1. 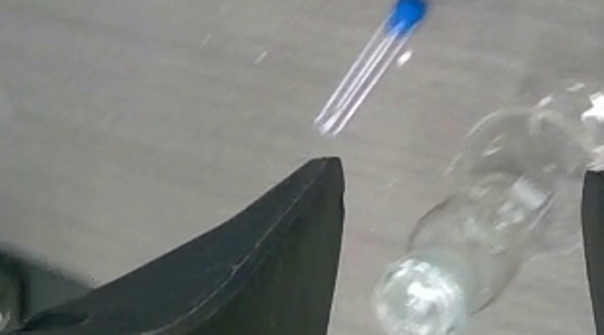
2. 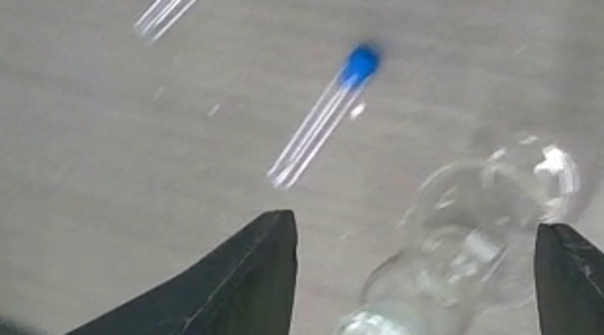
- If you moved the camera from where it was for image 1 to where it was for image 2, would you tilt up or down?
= up
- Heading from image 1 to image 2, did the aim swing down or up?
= up
